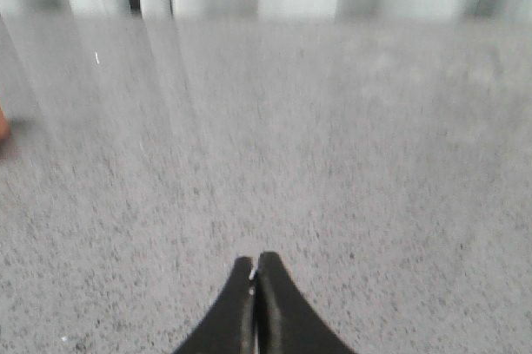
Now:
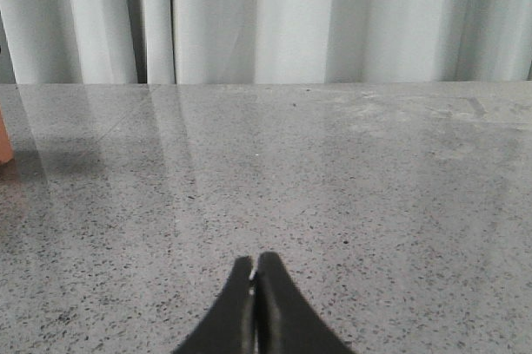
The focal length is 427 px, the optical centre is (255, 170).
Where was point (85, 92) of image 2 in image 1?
[74, 27]
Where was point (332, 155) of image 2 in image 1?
[340, 132]
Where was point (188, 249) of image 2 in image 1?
[196, 261]
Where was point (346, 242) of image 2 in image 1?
[351, 255]
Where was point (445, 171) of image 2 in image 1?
[456, 158]
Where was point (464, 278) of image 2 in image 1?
[465, 306]
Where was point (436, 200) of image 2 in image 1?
[444, 200]
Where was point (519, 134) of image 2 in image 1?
out of view
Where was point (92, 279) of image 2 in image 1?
[104, 298]
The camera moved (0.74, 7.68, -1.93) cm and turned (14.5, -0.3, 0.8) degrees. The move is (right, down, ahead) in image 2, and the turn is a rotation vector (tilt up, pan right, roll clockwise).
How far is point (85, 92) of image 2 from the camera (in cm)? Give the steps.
Match in image 1: (74, 27)
Lens distortion: small
With the camera's turn undone = (74, 27) rotated by (-14.5, 0.3, -0.8) degrees = (84, 143)
Parallax in y = 143 - 92 = 51 px
Pixels from centre = 143 - 170 = -27 px
Depth = (focal length * move down - pixels from centre * move ahead) / parallax = (427 * 7.68 - (-27) * (-1.93)) / 51 = (3279.36 - 52.11) / 51 = 3227.25 / 51 = 63.3 cm
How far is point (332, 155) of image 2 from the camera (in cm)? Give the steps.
Match in image 1: (340, 132)
Lens distortion: small
With the camera's turn undone = (340, 132) rotated by (-14.5, 0.3, -0.8) degrees = (343, 240)
Parallax in y = 240 - 155 = 85 px
Pixels from centre = 240 - 170 = 70 px
Depth = (focal length * move down - pixels from centre * move ahead) / parallax = (427 * 7.68 - 70 * (-1.93)) / 85 = (3279.36 - (-135.1)) / 85 = 3414.46 / 85 = 40.2 cm
